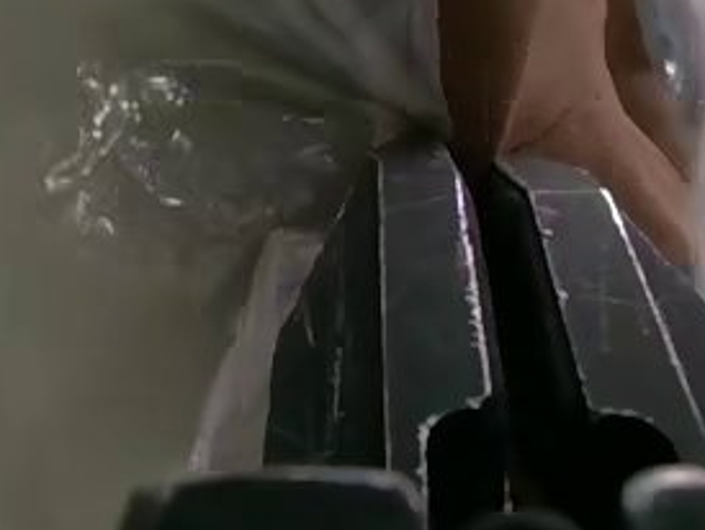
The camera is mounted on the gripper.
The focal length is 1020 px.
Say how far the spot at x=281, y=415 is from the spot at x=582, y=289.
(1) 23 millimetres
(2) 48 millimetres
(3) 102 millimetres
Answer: (1)
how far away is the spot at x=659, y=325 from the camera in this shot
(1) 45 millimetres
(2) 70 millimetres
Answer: (2)
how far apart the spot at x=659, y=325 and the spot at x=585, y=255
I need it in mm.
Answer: 8 millimetres
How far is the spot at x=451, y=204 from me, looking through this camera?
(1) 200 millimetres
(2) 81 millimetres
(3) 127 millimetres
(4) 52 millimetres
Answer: (2)
